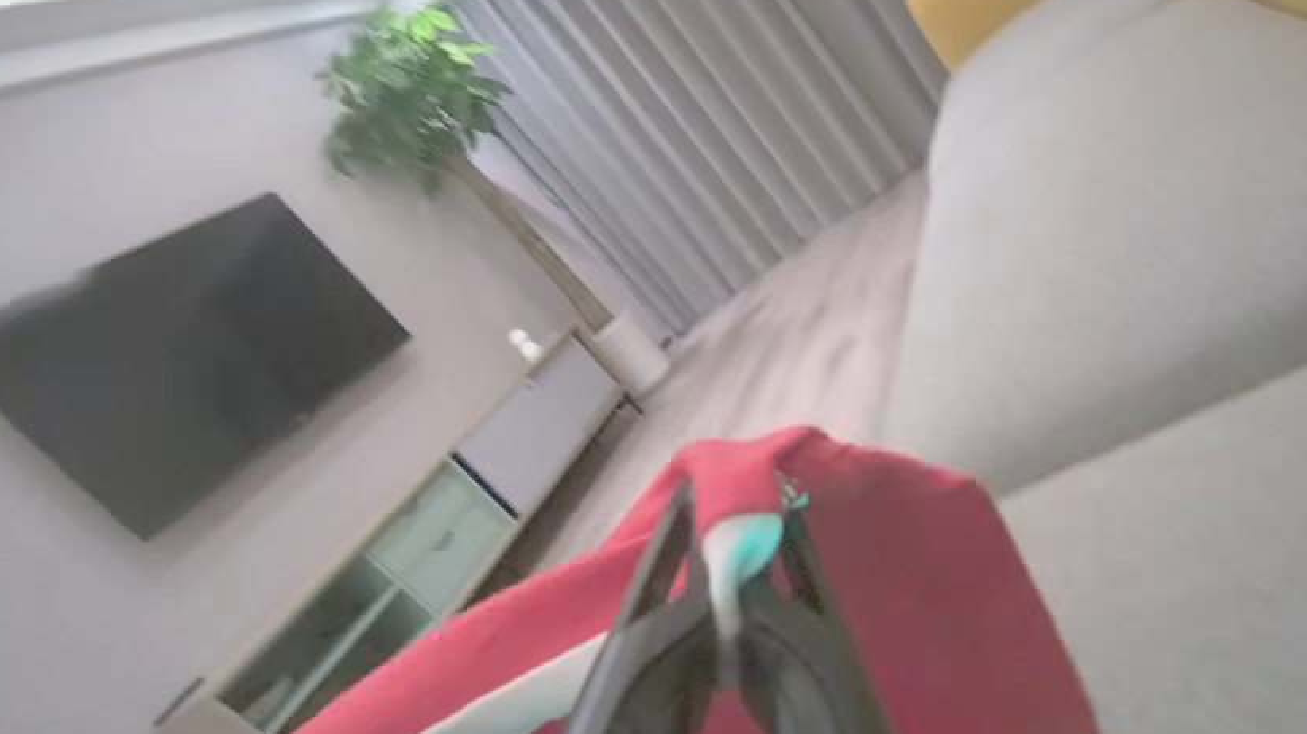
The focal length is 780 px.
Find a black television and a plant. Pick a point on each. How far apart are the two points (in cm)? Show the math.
Black television: at (159, 363), depth ≈ 230.3 cm
Plant: at (407, 84), depth ≈ 328.4 cm
Offset across the image ≈ 131.9 cm
Depth offset = 328.4 - 230.3 = 98.1 cm
Total distance = √(offset across the image² + depth offset²) = √(131.9² + 98.1²) = 164.4 cm
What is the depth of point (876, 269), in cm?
267.5
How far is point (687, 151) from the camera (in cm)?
388.9
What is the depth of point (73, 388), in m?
2.108
